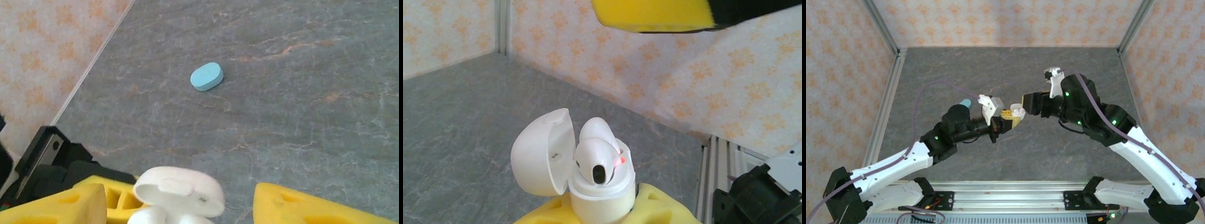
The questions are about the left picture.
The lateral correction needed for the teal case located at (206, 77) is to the right.
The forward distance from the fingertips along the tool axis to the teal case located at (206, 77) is 41 centimeters.
